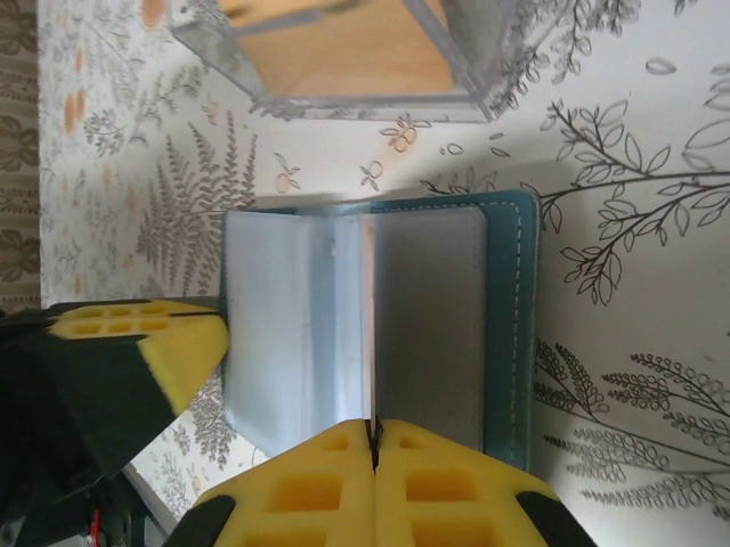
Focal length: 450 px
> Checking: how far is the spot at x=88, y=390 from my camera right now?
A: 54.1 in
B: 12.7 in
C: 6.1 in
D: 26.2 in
C: 6.1 in
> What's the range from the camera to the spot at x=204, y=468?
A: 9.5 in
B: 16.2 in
A: 9.5 in
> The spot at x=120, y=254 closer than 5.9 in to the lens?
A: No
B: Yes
A: No
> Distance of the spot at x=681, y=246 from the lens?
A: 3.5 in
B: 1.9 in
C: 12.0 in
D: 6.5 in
A: 3.5 in
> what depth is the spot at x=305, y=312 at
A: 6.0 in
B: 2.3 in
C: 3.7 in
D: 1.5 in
A: 6.0 in
